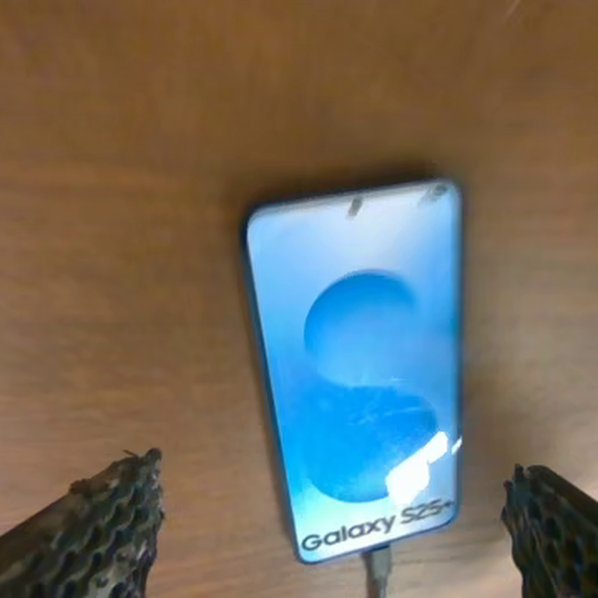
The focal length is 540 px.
the phone at pixel <352, 254> range from camera:
0.18 metres
